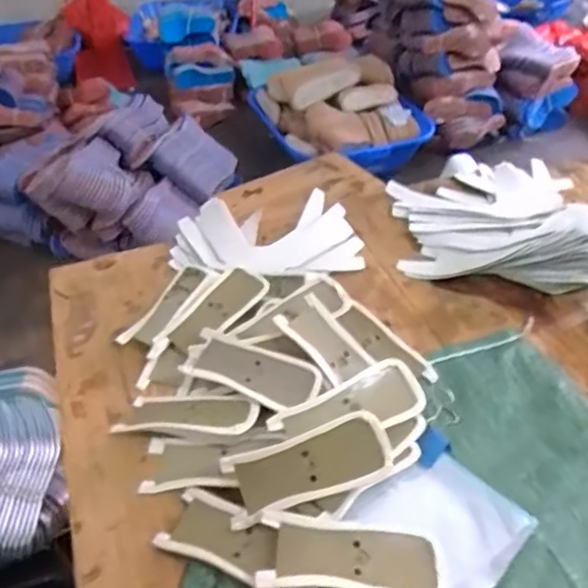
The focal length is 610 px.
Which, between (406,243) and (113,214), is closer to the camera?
(406,243)

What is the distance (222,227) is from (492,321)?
310mm

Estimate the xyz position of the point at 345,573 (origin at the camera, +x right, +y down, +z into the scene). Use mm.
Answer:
(33, 179, 413)

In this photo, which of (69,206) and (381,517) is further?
(69,206)

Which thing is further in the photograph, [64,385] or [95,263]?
[95,263]

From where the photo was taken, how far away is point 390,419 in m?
0.48

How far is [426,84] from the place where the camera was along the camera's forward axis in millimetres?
2239

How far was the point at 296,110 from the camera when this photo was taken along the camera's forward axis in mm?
2052

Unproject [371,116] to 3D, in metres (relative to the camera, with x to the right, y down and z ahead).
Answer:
(0.269, -0.617, 2.083)

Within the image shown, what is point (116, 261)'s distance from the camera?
68.2 cm

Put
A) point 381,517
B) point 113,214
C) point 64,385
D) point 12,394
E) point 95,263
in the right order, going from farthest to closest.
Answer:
1. point 113,214
2. point 12,394
3. point 95,263
4. point 64,385
5. point 381,517

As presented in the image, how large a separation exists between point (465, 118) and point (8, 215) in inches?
62.10

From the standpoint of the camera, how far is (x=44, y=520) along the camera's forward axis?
918 millimetres

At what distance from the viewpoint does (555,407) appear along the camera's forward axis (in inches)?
21.09

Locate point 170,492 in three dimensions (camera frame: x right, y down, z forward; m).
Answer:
(-0.094, 0.151, 0.478)

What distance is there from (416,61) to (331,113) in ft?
1.33

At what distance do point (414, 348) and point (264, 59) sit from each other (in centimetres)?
241.6

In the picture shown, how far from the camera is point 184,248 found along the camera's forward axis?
0.70 m

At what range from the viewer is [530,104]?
2265 mm

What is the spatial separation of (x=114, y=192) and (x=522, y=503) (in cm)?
139.2

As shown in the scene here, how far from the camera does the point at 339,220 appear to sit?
28.41 inches

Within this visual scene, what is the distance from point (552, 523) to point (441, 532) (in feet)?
0.27

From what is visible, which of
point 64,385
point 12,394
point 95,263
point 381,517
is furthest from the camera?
point 12,394
